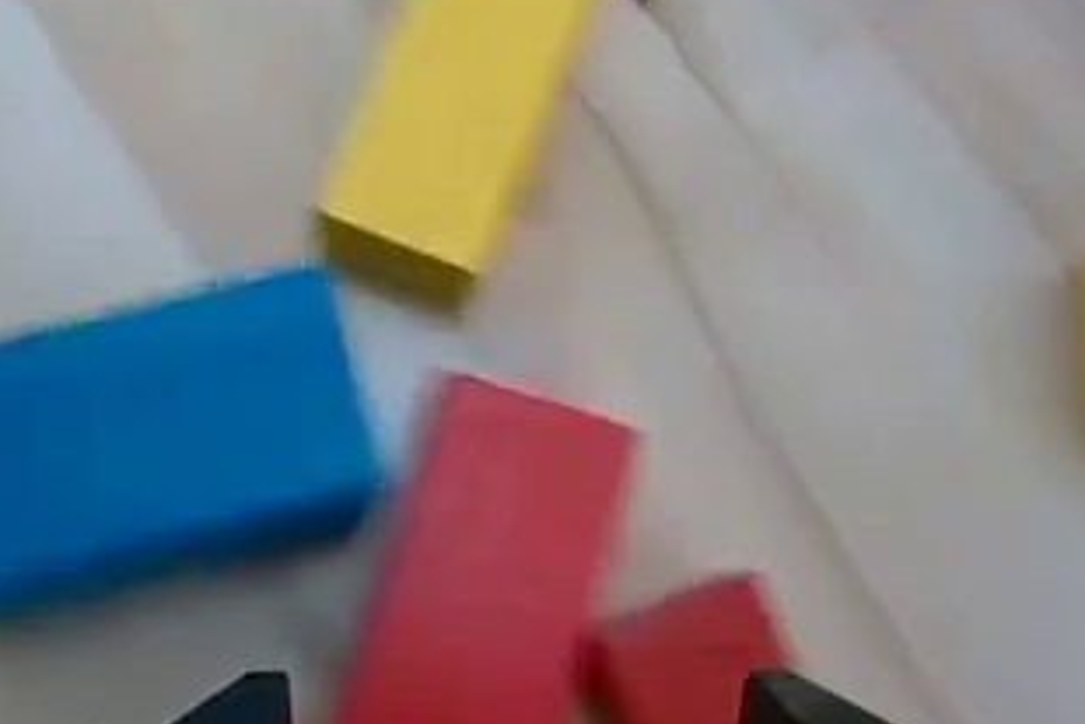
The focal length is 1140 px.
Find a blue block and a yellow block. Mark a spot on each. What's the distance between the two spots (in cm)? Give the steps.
Blue block: at (124, 449), depth ≈ 13.3 cm
Yellow block: at (467, 75), depth ≈ 15.6 cm
Offset in the image plane ≈ 6.8 cm
Depth offset = 15.6 - 13.3 = 2.3 cm
Distance = √(offset in the image plane² + depth offset²) = √(6.8² + 2.3²) = 7.2 cm
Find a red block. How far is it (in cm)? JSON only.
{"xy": [460, 697], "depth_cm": 14.6}
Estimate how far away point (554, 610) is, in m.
0.15
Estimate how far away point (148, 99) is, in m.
0.17
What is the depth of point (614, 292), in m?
0.17
